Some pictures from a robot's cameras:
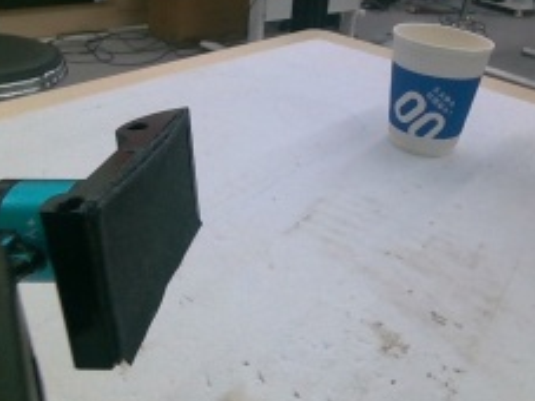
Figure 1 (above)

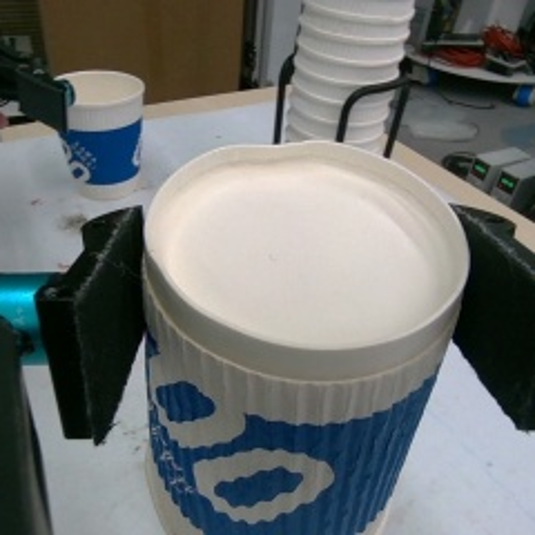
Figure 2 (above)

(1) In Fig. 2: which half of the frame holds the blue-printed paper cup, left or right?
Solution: left
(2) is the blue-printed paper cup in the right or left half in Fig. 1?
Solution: right
